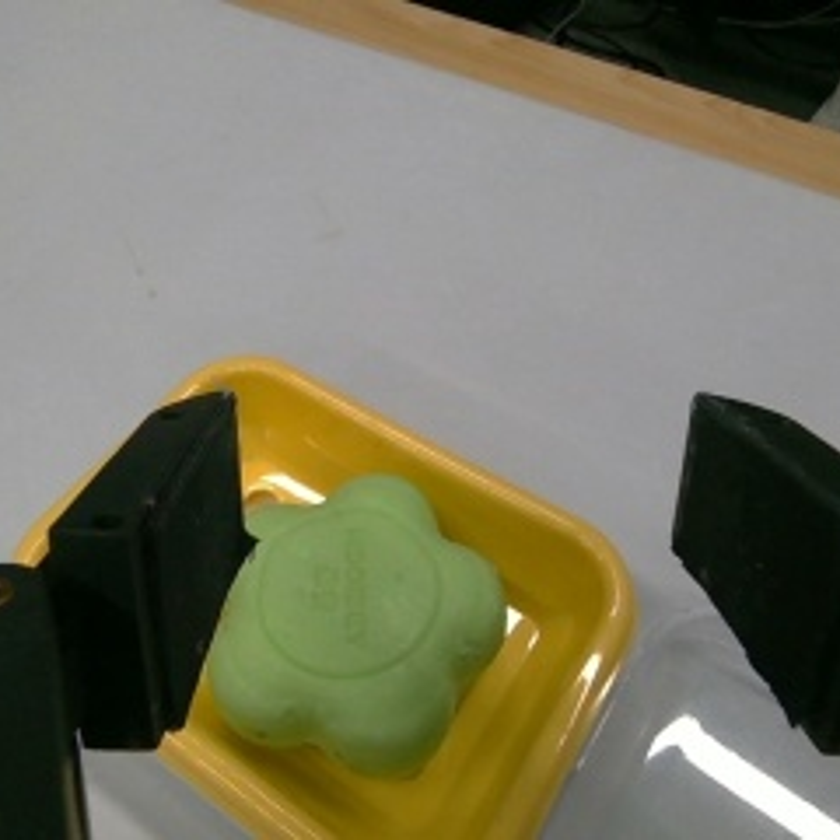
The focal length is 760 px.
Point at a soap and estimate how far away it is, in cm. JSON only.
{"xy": [355, 621], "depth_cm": 15.3}
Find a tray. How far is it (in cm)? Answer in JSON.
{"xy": [582, 593], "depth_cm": 17.5}
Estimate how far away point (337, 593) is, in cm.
15.6
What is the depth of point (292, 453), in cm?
21.6
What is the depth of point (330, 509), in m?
0.170
